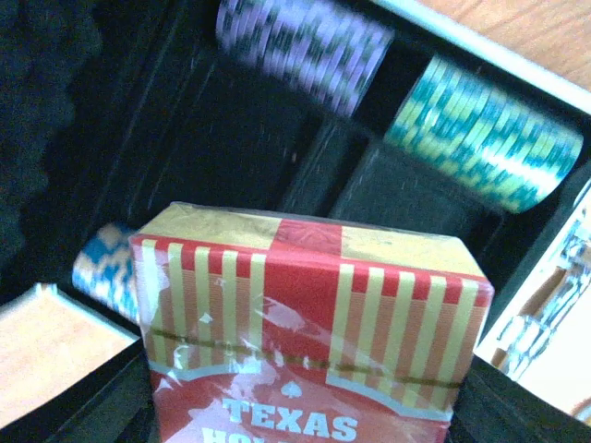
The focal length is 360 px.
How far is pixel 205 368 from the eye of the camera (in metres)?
0.074

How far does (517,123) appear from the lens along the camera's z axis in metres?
0.140

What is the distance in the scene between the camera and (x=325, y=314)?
0.216 feet

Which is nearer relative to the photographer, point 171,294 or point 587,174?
point 171,294

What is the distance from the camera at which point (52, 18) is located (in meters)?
0.132

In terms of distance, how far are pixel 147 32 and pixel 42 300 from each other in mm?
180

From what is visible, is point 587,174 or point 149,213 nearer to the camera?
point 587,174

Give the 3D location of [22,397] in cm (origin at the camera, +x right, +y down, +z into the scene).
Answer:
(-18.3, 11.8, 24.3)

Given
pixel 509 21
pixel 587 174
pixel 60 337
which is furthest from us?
pixel 60 337

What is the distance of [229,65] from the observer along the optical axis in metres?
0.186

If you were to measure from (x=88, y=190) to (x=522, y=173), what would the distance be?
0.192 meters

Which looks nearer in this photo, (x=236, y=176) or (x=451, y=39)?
(x=451, y=39)

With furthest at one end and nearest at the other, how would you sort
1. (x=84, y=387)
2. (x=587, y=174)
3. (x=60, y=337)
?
(x=60, y=337) > (x=587, y=174) > (x=84, y=387)

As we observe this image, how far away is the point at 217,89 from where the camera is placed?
18.9 centimetres

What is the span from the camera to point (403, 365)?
0.068m

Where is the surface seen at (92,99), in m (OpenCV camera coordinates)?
(-0.090, -0.056, 0.162)

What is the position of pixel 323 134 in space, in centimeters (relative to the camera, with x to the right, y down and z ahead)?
(1.5, -4.3, 17.4)

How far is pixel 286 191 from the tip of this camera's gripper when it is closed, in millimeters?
105

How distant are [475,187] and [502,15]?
9.0cm

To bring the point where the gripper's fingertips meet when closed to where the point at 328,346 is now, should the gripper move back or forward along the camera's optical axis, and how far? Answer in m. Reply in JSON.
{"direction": "back", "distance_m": 0.027}

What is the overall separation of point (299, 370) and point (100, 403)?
0.036 meters

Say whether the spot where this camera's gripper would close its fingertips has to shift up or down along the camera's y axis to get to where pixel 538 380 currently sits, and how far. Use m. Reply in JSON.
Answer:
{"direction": "down", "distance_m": 0.052}

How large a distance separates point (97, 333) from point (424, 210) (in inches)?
8.31

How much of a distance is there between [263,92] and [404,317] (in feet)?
0.499

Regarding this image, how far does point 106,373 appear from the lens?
6.8 cm

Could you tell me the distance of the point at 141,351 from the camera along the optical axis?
0.078 metres

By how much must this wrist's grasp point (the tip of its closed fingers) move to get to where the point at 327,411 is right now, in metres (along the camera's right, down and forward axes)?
(0.007, 0.005, -0.021)
